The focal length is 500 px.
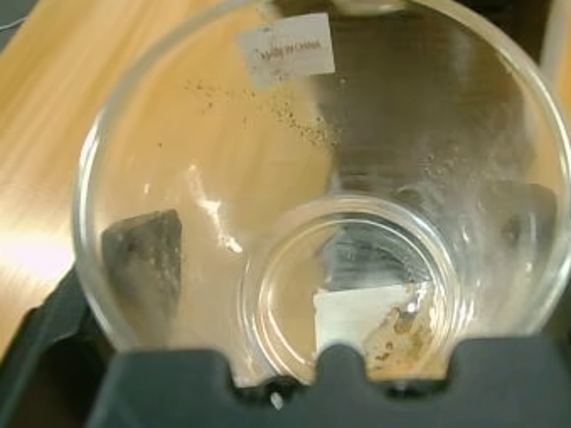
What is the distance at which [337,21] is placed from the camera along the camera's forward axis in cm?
10.6

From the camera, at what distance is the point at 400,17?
0.10m

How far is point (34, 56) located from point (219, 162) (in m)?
0.38

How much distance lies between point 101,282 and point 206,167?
0.04 meters

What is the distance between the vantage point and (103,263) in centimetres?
8.9

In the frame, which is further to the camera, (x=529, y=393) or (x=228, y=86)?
(x=228, y=86)

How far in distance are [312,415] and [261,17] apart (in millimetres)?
84

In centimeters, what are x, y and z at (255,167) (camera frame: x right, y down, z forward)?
(-0.8, -1.2, 13.0)

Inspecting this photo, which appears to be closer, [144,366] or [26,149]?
[144,366]

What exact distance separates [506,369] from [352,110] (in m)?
0.09

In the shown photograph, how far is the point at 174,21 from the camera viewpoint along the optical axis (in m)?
0.41

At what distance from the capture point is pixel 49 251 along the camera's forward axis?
311 mm

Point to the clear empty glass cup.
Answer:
(327,186)

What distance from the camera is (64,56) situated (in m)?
0.42

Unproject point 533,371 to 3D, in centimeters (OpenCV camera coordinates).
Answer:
(2.6, 1.6, 4.9)

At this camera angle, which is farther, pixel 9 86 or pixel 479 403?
pixel 9 86

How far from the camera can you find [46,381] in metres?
0.08

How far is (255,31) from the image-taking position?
0.353 feet
